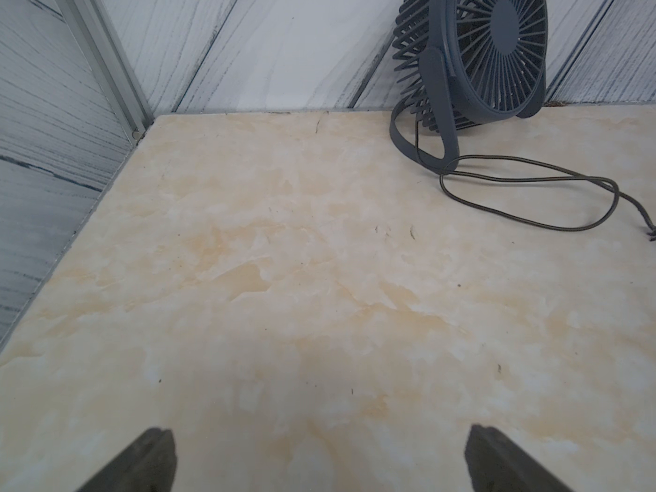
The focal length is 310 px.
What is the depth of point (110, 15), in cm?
33.7
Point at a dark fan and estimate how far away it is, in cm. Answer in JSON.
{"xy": [470, 33], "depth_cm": 24.2}
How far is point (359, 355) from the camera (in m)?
0.19
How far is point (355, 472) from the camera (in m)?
0.15
